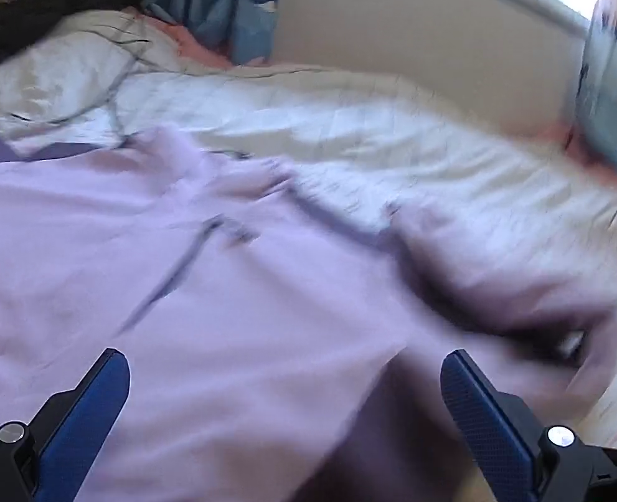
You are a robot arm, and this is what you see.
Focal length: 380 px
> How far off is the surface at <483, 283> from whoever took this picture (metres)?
0.258 metres
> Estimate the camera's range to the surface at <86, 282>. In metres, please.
0.217 metres
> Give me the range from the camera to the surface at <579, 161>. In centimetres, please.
88.8 centimetres
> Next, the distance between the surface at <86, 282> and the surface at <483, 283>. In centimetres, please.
27.2 centimetres
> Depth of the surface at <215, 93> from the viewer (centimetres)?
60.2 centimetres
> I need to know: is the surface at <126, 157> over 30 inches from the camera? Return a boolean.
false
